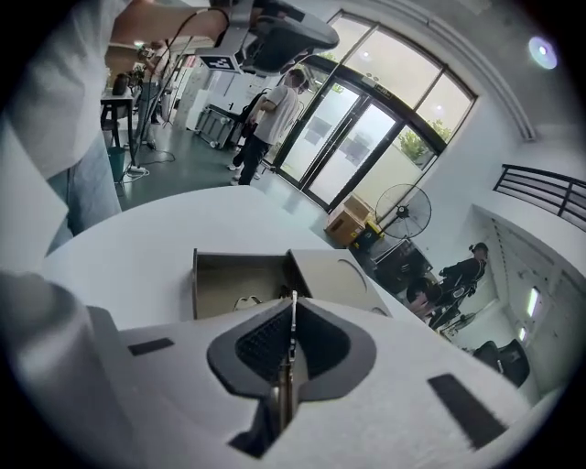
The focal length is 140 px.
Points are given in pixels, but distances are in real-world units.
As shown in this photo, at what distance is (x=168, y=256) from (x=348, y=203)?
8.704ft

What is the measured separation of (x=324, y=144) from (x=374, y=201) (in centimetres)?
166.9

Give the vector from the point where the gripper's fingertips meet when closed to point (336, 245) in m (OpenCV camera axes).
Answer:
(0.745, 0.196, 2.244)

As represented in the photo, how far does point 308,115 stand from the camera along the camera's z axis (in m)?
2.470

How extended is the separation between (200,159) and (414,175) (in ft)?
13.896

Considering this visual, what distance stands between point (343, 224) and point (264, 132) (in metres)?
1.837

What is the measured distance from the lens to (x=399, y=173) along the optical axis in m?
2.397

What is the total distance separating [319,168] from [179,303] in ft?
10.570

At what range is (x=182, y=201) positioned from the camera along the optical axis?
0.982 ft

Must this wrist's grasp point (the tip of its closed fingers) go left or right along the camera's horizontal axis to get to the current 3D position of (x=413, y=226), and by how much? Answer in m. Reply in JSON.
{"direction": "right", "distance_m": 1.746}

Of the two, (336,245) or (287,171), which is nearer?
(336,245)

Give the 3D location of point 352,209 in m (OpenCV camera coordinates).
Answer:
(1.087, -0.404, 2.474)

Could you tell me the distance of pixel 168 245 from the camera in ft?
0.711

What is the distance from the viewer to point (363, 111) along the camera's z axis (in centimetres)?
214.4

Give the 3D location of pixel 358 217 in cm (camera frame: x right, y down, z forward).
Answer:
(118.8, -24.5, 242.0)

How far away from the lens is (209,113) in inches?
93.66

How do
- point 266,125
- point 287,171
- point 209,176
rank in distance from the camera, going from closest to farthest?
1. point 266,125
2. point 209,176
3. point 287,171

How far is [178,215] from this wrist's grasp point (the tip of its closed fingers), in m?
0.325

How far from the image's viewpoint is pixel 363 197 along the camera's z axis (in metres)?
2.851

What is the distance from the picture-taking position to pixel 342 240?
2393 mm

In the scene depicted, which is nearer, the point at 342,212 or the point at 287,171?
the point at 342,212

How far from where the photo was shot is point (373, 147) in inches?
94.50

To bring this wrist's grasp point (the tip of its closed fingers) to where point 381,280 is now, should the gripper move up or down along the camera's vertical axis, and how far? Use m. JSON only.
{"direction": "down", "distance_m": 0.858}

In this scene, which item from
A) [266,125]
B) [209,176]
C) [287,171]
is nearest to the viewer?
[266,125]

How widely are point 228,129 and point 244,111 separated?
52.5 centimetres

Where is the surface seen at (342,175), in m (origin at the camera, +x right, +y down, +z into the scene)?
(1.066, -1.215, 2.824)
